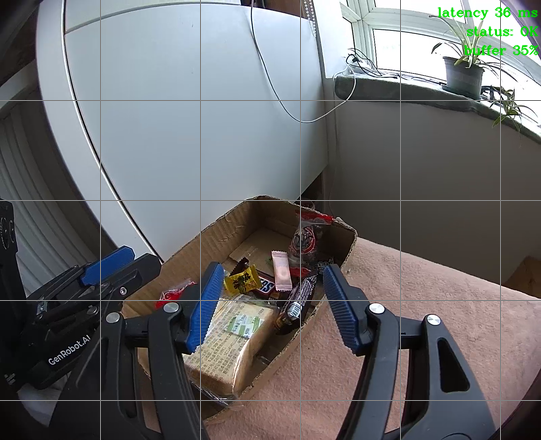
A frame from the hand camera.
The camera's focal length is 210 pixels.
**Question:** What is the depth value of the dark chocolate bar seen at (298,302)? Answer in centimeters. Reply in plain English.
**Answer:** Estimated at 18.5 cm.

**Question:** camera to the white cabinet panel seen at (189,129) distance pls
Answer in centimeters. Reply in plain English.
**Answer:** Estimated at 27.3 cm.

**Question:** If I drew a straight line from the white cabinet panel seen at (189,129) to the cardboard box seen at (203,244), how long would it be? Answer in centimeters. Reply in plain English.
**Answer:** Roughly 16.8 cm.

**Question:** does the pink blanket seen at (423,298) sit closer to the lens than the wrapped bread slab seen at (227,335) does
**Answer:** No

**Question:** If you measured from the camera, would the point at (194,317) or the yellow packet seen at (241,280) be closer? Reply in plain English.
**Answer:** The point at (194,317) is nearer.

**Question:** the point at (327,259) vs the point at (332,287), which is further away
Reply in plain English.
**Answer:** It would be the point at (327,259).

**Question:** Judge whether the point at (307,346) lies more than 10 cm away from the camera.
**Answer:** Yes

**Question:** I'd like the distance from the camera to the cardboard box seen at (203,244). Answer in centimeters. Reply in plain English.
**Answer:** About 26.6 cm from the camera.

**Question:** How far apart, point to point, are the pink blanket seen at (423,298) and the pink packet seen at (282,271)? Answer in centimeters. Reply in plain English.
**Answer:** Around 18.6 cm.

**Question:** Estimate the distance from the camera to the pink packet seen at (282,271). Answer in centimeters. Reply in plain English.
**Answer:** That's 23.6 cm.

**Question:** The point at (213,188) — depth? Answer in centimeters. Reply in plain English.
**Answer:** That's 34.6 cm.

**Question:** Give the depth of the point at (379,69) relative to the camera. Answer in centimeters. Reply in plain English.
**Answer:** That's 93.2 cm.

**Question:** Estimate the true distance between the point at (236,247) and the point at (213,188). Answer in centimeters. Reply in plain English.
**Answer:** roughly 11.1 cm

